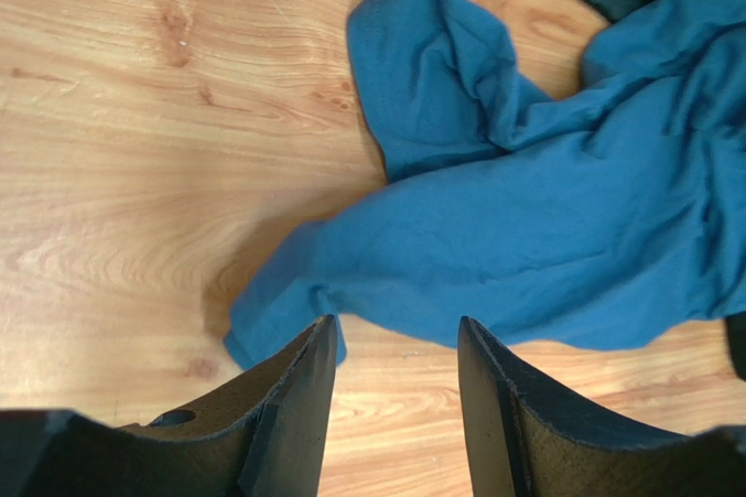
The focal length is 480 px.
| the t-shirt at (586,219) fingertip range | 28 centimeters |
